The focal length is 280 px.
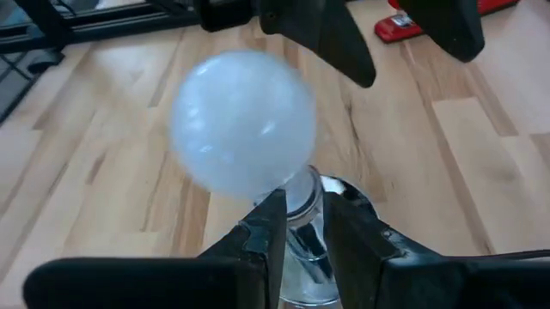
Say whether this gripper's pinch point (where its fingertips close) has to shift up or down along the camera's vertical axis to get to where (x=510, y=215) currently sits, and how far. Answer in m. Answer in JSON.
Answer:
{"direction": "down", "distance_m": 0.026}

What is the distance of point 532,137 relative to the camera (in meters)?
0.239

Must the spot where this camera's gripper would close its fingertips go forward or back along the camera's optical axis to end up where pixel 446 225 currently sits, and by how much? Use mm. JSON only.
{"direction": "forward", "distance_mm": 99}

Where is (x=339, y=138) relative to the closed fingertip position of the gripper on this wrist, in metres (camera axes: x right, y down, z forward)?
(0.049, -0.034, 0.163)

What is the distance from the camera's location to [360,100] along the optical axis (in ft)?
0.971

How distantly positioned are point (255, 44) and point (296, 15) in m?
0.262

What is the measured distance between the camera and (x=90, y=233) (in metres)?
0.253

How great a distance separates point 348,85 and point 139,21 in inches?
14.19

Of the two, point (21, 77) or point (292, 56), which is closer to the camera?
point (292, 56)

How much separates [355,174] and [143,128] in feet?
0.805

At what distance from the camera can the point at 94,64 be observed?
428 mm

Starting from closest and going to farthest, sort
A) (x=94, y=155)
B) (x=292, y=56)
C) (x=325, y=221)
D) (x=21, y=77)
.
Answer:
(x=325, y=221)
(x=94, y=155)
(x=292, y=56)
(x=21, y=77)

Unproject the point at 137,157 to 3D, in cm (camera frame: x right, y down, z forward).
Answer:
(-15.3, 0.3, 30.0)

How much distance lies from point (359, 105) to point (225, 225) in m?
0.181

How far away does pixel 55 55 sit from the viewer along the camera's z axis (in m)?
0.455

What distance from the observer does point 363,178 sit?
0.797 feet

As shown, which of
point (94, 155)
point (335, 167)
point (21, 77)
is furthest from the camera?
point (21, 77)

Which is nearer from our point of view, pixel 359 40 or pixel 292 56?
pixel 359 40

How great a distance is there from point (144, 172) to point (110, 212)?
0.049 m

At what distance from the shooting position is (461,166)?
23.4 cm

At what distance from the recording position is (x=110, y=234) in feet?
0.817

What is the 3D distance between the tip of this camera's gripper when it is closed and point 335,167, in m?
0.151

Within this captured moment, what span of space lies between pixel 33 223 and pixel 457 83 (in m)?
0.449

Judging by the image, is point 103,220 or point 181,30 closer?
point 103,220

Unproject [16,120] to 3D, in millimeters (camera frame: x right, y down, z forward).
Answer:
(-356, -47, 375)

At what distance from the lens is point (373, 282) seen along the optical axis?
65mm

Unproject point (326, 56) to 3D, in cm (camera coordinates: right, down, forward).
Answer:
(2.4, -4.9, 13.8)
